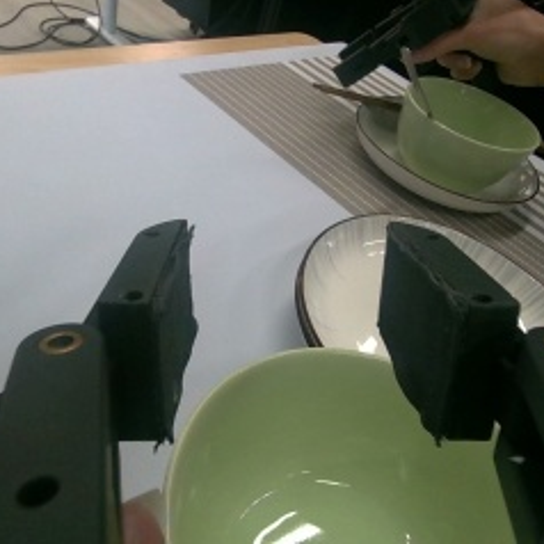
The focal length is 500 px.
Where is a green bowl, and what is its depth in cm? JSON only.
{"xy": [467, 147], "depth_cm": 39.1}
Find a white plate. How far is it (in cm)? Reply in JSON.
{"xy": [341, 268], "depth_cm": 31.8}
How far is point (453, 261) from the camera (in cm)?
9.2
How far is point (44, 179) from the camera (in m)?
0.344
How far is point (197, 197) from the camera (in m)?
0.370
